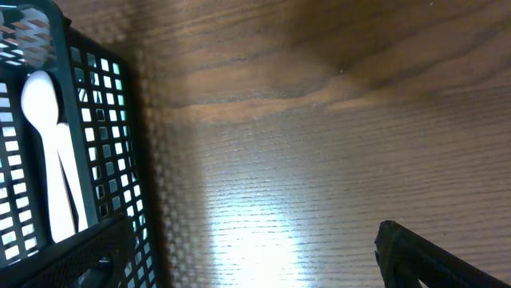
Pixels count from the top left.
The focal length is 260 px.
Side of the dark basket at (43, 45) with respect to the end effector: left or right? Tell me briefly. Left, as far as I can tell.
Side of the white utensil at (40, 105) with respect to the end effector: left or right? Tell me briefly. Left, as far as I can tell.
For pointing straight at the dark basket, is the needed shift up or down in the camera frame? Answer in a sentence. I'd say up.
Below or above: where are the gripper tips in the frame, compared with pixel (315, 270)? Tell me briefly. The gripper tips appear above pixel (315, 270) in the frame.
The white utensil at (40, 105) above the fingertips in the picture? Yes.
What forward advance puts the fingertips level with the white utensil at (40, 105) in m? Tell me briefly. About 0.146 meters.
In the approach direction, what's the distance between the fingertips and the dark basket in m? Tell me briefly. Close to 0.130 meters.
